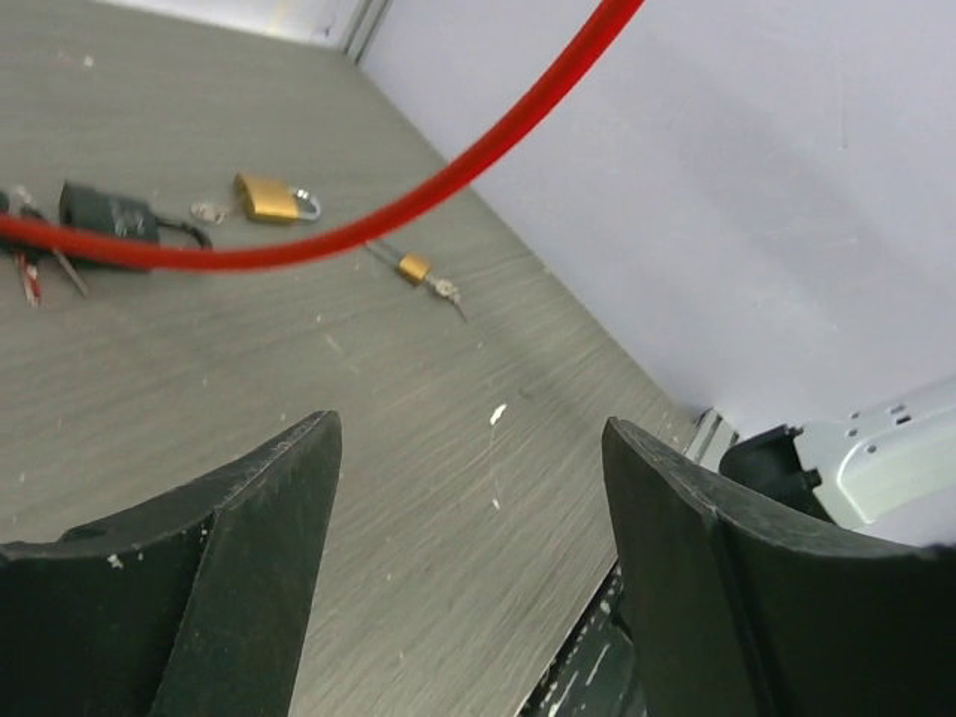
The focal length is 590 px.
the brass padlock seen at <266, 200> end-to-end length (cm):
7.6
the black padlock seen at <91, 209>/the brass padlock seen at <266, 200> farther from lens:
brass padlock
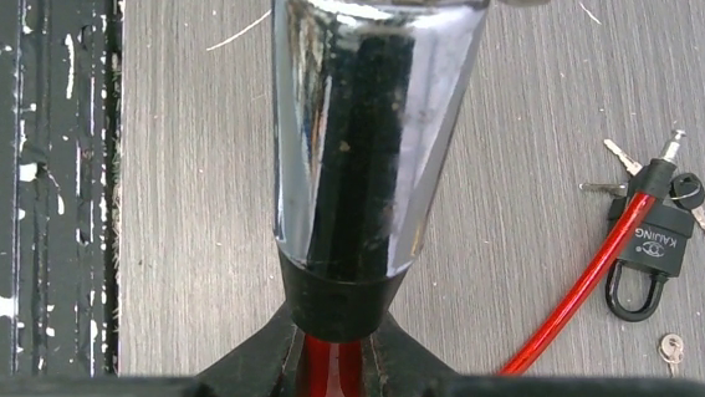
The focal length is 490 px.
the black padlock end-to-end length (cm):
9.3
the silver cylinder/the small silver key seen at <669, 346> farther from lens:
small silver key
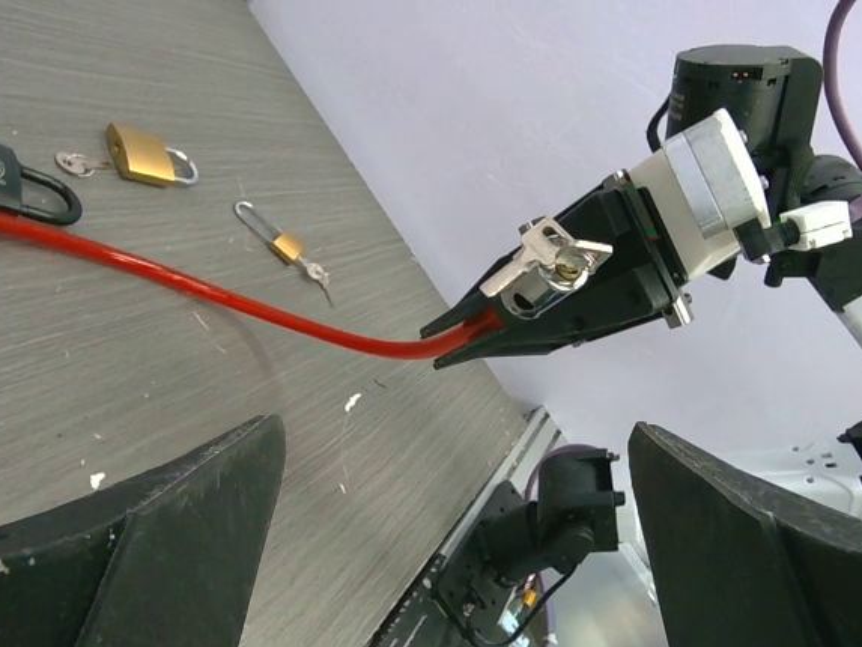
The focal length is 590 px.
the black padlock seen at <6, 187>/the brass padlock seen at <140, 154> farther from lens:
brass padlock
